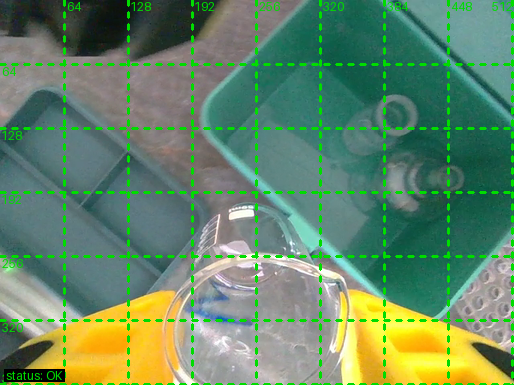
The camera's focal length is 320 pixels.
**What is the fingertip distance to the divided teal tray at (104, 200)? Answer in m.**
0.283 metres

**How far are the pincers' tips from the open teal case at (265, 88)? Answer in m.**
0.244 metres

